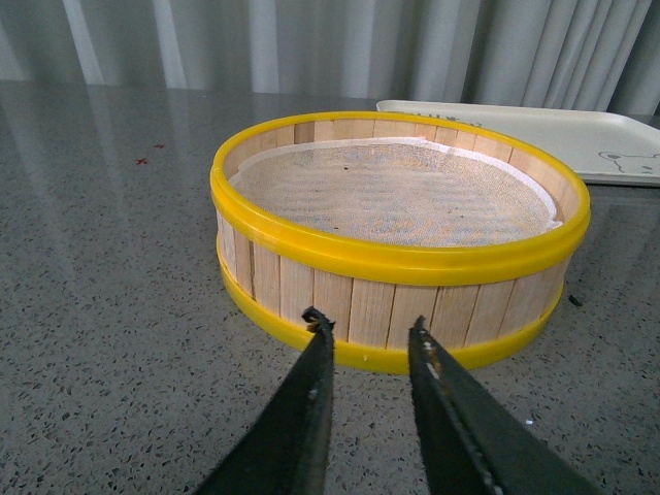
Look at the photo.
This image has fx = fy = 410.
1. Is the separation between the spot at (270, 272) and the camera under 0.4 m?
Yes.
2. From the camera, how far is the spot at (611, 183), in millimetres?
413 mm.
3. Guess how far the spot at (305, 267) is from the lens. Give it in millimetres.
174 mm.
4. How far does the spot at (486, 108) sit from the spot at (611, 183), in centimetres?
29.5 cm.
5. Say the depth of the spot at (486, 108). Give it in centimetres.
65.8 cm.
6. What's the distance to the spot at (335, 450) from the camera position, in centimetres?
15.9 cm.
